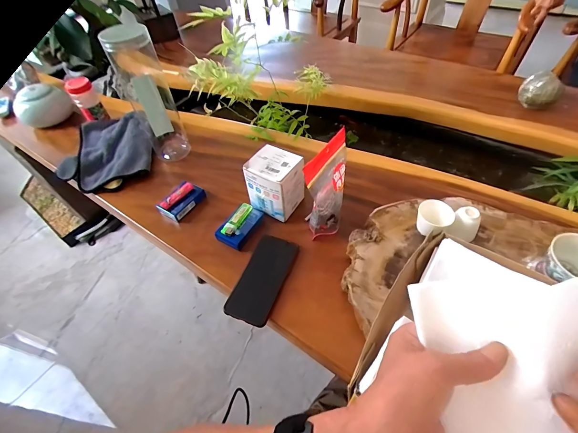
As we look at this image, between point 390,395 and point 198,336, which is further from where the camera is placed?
point 198,336

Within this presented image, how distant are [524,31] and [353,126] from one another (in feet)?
2.696

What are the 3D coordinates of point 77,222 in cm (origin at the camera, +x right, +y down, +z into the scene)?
(-107.8, 3.3, 152.4)

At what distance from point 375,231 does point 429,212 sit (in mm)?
93

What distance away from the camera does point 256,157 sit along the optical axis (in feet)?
1.855

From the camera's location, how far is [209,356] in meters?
1.158

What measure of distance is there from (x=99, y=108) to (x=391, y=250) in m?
0.851

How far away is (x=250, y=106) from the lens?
812 mm

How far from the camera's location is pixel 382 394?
0.231 meters

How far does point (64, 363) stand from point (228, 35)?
1.445 meters

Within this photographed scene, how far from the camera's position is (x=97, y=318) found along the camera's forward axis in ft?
4.209

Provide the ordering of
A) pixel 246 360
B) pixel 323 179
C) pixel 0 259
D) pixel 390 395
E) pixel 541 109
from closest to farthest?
pixel 390 395
pixel 323 179
pixel 541 109
pixel 246 360
pixel 0 259

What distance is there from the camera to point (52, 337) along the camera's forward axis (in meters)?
1.257

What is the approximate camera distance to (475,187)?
0.655m

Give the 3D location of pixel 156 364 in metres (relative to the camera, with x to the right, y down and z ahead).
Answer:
(-0.505, 0.563, 1.138)

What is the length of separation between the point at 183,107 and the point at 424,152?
2.774ft

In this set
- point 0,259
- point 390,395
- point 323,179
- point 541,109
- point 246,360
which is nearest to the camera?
point 390,395

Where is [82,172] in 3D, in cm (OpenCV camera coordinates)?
(-48.5, -10.4, 70.0)

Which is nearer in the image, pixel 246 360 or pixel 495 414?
pixel 495 414

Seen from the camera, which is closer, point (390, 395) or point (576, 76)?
point (390, 395)

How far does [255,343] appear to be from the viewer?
1.187 metres

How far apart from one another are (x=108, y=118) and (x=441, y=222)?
0.921 m

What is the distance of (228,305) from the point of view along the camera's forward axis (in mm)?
493
